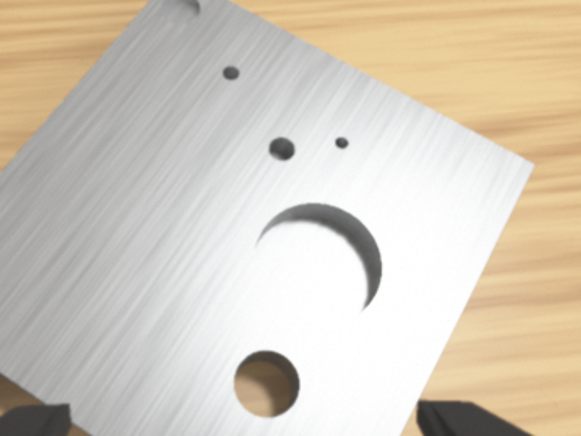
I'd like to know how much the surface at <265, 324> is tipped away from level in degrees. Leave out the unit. 0
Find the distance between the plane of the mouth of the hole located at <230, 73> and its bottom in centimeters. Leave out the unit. 0.8
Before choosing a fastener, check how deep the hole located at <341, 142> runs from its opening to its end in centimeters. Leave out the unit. 0.6
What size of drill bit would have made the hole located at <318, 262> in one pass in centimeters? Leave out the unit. 4.8
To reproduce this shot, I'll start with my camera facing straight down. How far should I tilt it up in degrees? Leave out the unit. 24
